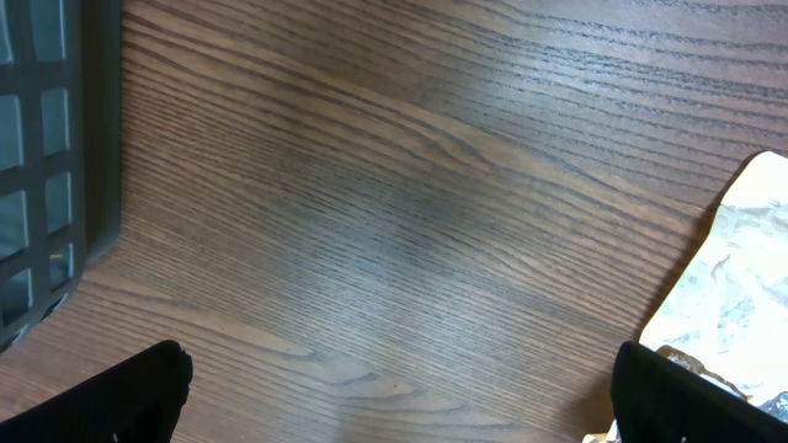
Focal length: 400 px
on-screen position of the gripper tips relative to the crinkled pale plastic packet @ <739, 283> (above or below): below
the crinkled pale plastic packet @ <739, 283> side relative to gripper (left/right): right
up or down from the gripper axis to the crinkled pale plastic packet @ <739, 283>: down
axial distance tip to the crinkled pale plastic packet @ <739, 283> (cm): 8.4
